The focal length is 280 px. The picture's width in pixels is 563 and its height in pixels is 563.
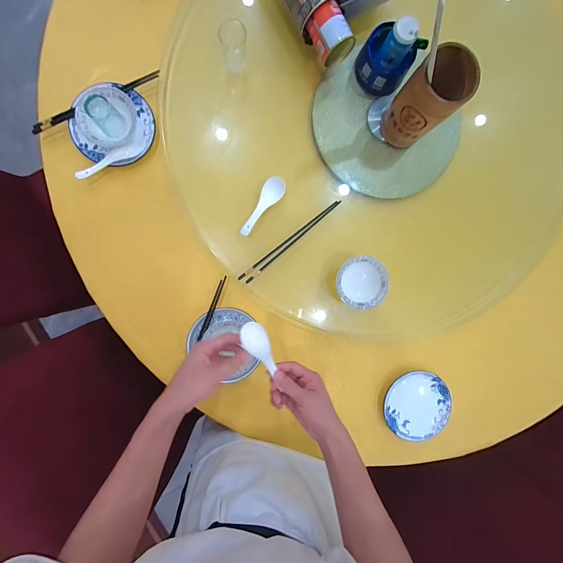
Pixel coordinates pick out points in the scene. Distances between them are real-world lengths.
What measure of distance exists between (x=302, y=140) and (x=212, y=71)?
24.5 cm

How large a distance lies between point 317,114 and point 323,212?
22.0 centimetres

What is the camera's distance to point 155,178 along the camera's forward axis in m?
0.596

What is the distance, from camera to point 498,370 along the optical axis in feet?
2.695

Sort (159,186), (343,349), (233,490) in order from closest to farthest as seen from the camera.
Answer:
(233,490), (159,186), (343,349)

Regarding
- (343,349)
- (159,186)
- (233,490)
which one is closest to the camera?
(233,490)

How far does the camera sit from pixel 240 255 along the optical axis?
0.621m

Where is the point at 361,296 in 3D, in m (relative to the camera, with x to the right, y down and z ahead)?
(0.168, 0.032, 0.590)

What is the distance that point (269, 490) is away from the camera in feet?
1.563

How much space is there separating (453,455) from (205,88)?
3.435ft

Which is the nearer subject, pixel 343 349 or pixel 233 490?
pixel 233 490

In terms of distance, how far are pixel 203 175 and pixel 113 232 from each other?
0.228 metres

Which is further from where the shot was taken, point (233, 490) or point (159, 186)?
point (159, 186)

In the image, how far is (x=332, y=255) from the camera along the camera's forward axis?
64.2cm

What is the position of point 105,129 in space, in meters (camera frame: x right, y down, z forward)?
(-0.359, -0.310, 0.573)

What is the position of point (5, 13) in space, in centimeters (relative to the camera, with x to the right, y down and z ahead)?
(-141.2, -136.9, 143.3)

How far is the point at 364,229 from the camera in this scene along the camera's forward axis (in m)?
0.653

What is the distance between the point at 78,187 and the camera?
0.578 m

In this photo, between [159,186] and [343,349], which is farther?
[343,349]

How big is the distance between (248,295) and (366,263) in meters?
0.263

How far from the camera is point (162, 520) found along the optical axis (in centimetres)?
58.7

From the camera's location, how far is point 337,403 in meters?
0.654

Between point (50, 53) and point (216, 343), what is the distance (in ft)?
2.298
